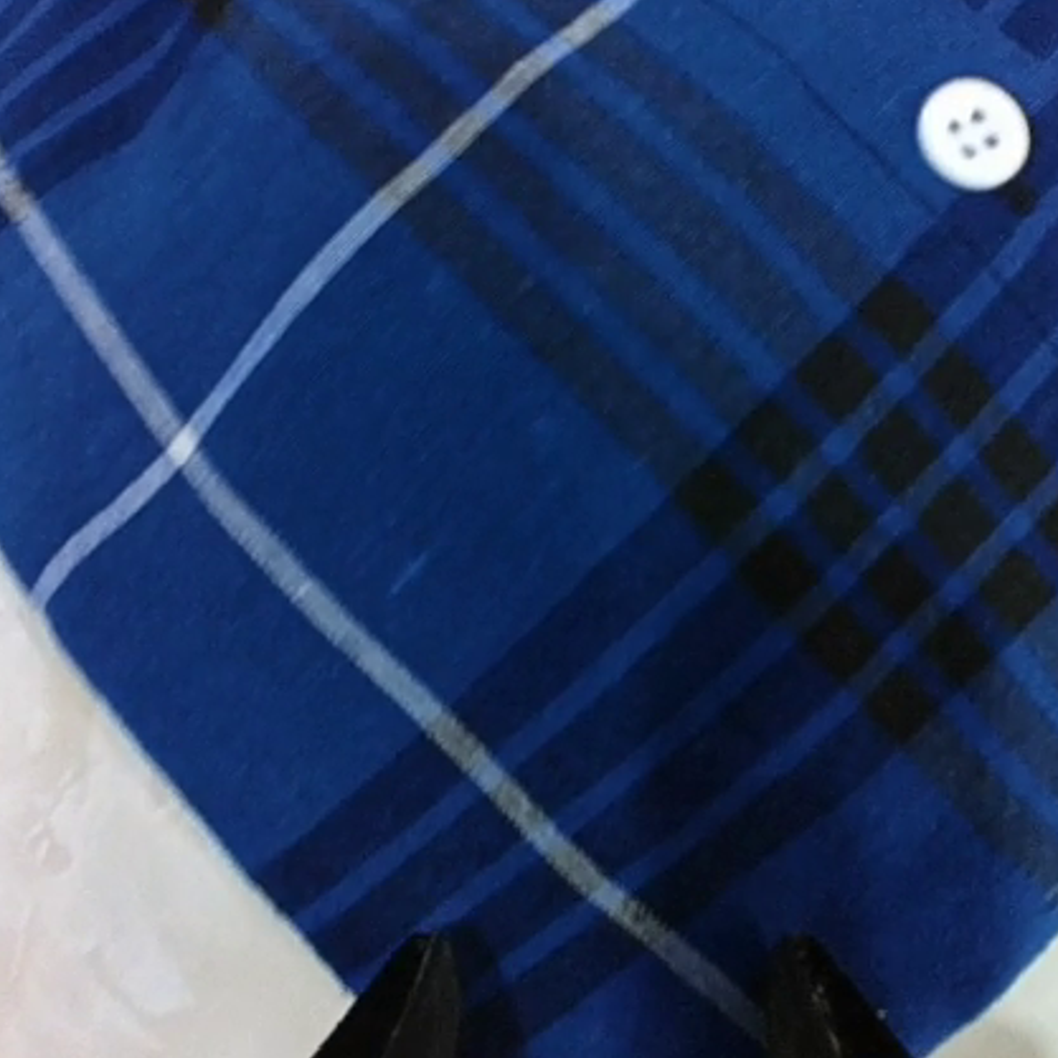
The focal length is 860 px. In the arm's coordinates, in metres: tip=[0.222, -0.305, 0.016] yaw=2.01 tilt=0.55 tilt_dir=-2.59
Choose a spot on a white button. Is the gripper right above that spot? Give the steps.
White button: pixel (973, 133)
Spot straight below the gripper: (611, 979)
Offset right in the picture ≈ 0.039 m
Offset up in the picture ≈ 0.093 m
Picture right, in the arm's axes = (cos(yaw), sin(yaw)) = (cos(2.01), sin(2.01)) = (-0.425, 0.905)
Picture up, in the arm's axes = (-sin(yaw), cos(yaw)) = (-0.905, -0.425)
Move = offset right × picture right + offset up × picture up = 0.039 × (-0.425, 0.905) + 0.093 × (-0.905, -0.425) = (-0.101, -0.004) m
Target = tip + move = (0.222, -0.305) + (-0.101, -0.004) = (0.121, -0.309) m
Length of the move = √((-0.101)² + (-0.004)²) = 0.101 m
Lined up (within 0.02 m)? 0.101 ≥ 0.02, so no
